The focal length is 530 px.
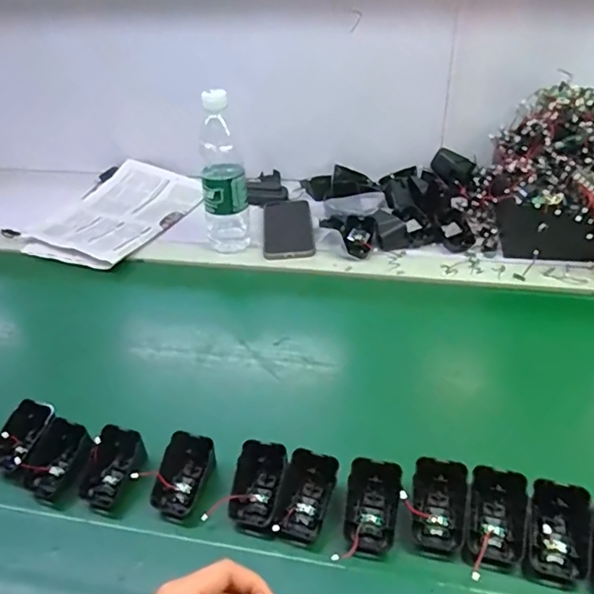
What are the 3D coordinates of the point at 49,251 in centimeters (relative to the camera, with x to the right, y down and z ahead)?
(-38.8, -7.1, 83.1)

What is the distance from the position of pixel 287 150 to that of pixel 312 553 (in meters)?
0.931

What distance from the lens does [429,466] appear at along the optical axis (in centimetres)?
46.6

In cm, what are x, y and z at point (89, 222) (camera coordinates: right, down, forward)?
(-36.1, -13.1, 92.5)

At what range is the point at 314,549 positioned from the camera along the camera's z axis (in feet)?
1.473

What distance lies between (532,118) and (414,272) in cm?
27.7

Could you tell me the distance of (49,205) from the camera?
1166 mm

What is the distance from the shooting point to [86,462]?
501 mm

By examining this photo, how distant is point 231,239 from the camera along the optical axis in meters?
0.828

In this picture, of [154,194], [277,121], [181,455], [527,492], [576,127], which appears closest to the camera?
[527,492]

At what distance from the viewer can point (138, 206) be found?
954mm

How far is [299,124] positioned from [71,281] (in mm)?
601

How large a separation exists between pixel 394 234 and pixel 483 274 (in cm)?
13.9

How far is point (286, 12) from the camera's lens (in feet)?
3.463

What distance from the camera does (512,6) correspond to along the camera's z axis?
757mm

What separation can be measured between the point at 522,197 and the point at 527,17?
10.86 inches

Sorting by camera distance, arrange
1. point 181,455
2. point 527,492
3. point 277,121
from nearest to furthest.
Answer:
1. point 527,492
2. point 181,455
3. point 277,121

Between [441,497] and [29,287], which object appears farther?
[29,287]

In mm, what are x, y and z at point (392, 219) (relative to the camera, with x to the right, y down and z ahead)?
(142, -116, 795)

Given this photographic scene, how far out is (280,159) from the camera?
1204mm

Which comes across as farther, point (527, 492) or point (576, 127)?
point (576, 127)

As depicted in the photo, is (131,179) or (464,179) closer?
(464,179)
